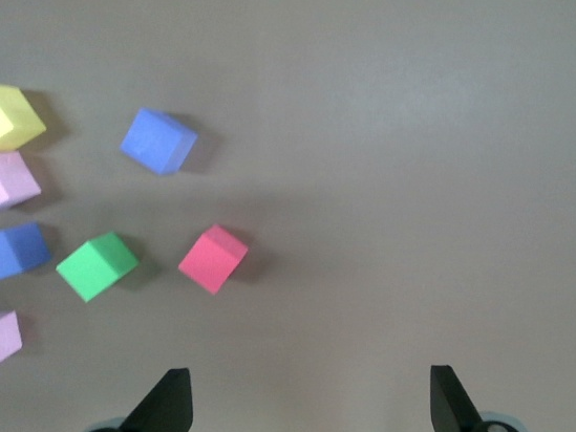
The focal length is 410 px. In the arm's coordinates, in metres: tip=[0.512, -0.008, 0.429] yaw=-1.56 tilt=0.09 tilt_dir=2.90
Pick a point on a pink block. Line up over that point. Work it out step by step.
Pink block: pixel (215, 255)
Spot straight below the gripper: (334, 206)
Offset right in the picture ≈ -0.156 m
Offset up in the picture ≈ -0.052 m
Picture right, in the arm's axes = (cos(yaw), sin(yaw)) = (cos(-1.56), sin(-1.56)) = (0.011, -1.000)
Picture up, in the arm's axes = (-sin(yaw), cos(yaw)) = (1.000, 0.011)
Move = offset right * picture right + offset up * picture up = -0.156 * (0.011, -1.000) + (-0.052) * (1.000, 0.011) = (-0.054, 0.155) m
Target = tip + move = (0.512, -0.008) + (-0.054, 0.155) = (0.458, 0.147) m
Length of the move = sqrt((-0.054)^2 + 0.155^2) = 0.164 m
Lined up to begin with (within 0.02 m)? 0.164 >= 0.02, so no
